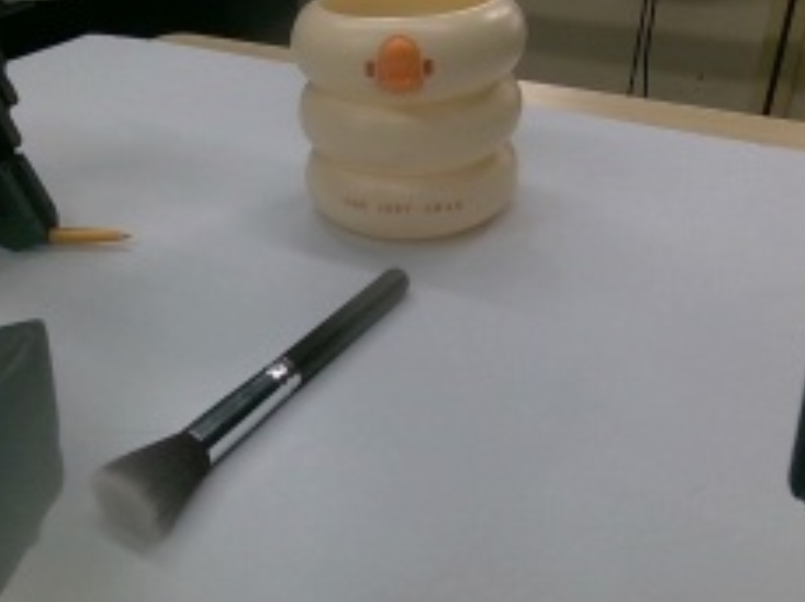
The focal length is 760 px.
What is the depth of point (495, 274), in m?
0.323
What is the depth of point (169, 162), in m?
0.447
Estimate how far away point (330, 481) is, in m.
0.230
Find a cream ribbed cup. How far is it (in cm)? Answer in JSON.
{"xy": [404, 43], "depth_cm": 29.5}
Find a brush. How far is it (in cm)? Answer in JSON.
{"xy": [148, 481], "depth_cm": 21.7}
